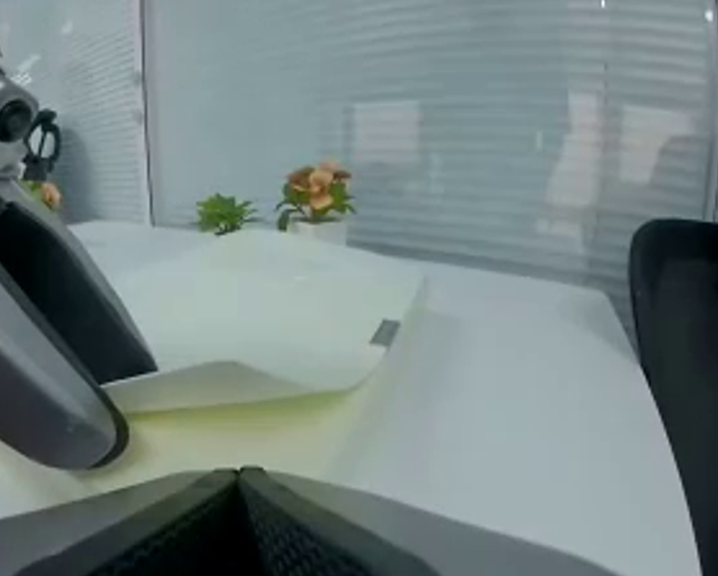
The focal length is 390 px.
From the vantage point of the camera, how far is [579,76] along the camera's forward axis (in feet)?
1.628

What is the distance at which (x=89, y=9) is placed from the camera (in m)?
0.774

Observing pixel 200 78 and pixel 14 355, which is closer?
pixel 14 355

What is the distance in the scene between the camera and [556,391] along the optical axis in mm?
299

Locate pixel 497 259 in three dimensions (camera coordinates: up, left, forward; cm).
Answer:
(4.2, -21.1, 61.0)

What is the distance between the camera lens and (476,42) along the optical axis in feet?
1.737

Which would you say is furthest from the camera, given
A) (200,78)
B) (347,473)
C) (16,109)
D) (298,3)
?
(200,78)

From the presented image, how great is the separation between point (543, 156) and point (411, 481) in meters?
0.501

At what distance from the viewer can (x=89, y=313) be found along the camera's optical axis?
125 millimetres

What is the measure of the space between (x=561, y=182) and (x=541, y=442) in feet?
1.392

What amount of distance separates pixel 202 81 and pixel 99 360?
77.5 cm

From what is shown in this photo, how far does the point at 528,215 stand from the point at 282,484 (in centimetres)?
57.1

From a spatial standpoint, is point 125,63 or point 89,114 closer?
point 125,63

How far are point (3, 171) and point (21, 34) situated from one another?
1634 millimetres

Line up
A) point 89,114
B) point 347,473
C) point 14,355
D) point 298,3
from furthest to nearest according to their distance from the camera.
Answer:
point 89,114
point 298,3
point 347,473
point 14,355

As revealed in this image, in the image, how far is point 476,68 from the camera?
54.2 cm

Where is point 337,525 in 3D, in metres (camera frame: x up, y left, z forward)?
(-0.050, 0.002, 0.077)

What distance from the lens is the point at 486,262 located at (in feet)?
2.019

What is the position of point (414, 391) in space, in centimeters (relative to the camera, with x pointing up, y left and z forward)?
(-7.6, -4.2, 29.3)

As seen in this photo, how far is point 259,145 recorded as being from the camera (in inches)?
27.77

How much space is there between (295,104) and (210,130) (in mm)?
213

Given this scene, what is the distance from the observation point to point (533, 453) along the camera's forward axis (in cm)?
23.4

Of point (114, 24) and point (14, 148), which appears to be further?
point (114, 24)
